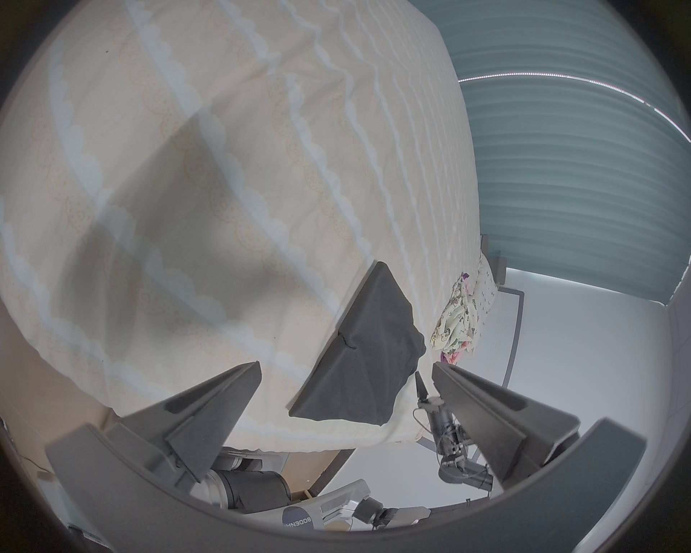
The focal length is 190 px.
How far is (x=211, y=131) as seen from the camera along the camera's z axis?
8.5 cm

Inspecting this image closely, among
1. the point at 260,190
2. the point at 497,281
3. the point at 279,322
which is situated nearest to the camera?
the point at 260,190

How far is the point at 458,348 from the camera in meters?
0.656

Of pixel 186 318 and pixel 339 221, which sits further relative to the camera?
pixel 339 221

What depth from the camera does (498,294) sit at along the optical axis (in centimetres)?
140.8

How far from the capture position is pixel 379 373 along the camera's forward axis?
0.266m

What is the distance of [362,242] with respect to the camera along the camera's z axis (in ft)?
0.704

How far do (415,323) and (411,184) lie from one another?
11.43 inches

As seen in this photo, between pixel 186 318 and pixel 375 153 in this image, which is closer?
pixel 186 318

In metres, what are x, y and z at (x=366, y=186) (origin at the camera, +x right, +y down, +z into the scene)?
(0.025, -0.104, 0.202)

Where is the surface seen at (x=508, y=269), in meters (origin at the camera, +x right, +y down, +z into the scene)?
(1.672, -0.075, 1.530)

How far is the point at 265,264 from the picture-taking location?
136 millimetres

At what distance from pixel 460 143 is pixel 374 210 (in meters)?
0.669

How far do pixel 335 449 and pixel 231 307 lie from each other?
34.5 centimetres

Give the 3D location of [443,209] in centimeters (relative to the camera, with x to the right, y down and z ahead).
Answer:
(25.4, -17.3, 43.0)

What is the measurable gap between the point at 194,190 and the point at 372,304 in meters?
0.208

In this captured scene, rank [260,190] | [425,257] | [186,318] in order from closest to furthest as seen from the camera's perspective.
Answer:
1. [186,318]
2. [260,190]
3. [425,257]

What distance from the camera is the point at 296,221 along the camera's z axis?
0.488ft

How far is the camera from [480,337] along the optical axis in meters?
1.230

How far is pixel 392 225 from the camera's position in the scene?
257mm

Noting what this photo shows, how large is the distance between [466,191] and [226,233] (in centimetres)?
87.0

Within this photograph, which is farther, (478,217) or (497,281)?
(497,281)

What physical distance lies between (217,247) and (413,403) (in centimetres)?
78.3
